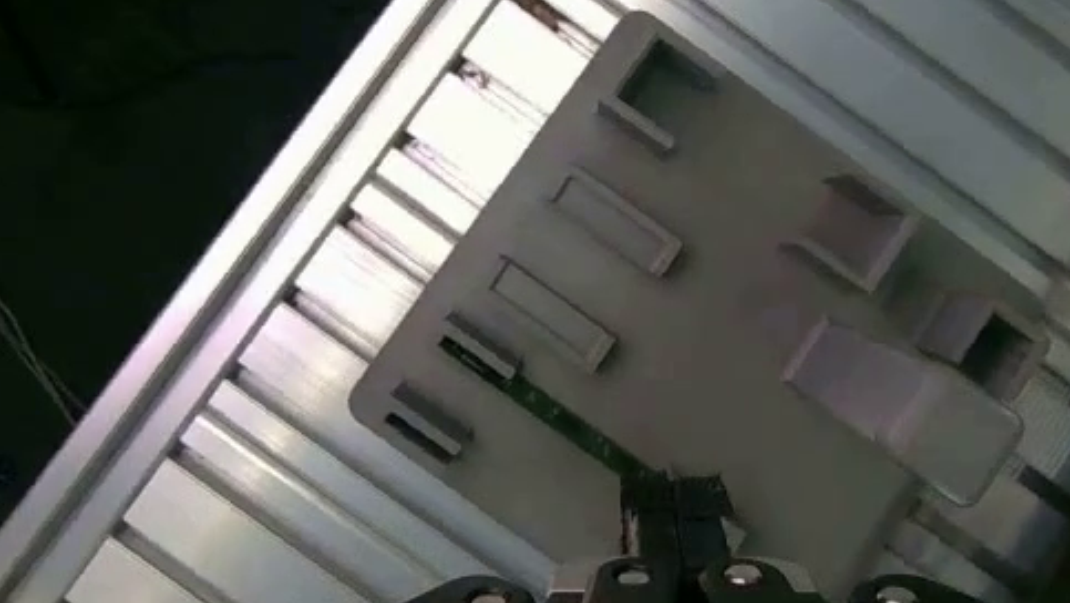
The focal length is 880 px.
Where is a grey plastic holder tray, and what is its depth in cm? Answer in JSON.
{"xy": [652, 264], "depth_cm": 35.5}
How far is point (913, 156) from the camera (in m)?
0.376
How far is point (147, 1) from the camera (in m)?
1.181
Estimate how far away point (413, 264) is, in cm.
37.3
